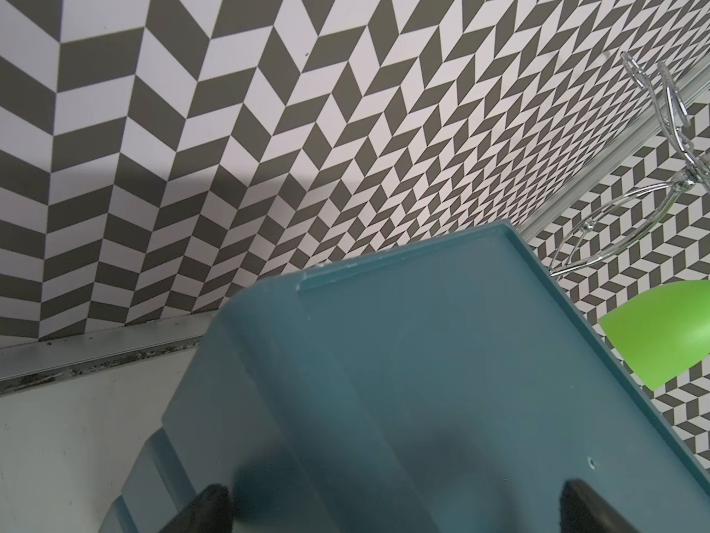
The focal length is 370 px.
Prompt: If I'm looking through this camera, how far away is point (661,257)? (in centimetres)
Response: 62.2

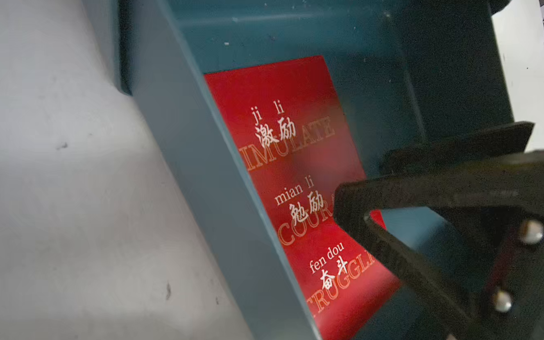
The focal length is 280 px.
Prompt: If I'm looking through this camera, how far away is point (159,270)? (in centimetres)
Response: 11.1

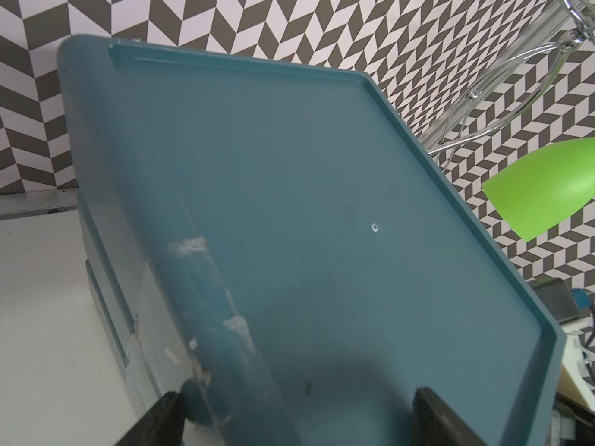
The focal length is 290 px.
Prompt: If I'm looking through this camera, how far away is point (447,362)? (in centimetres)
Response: 12.4

